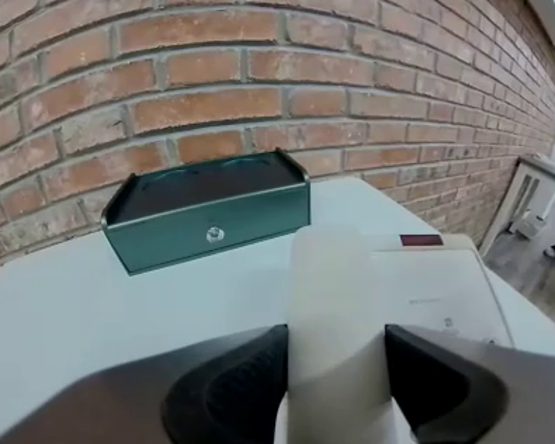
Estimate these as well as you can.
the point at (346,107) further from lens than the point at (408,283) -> yes
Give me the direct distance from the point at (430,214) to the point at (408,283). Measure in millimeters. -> 697 mm
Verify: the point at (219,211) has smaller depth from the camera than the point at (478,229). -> yes
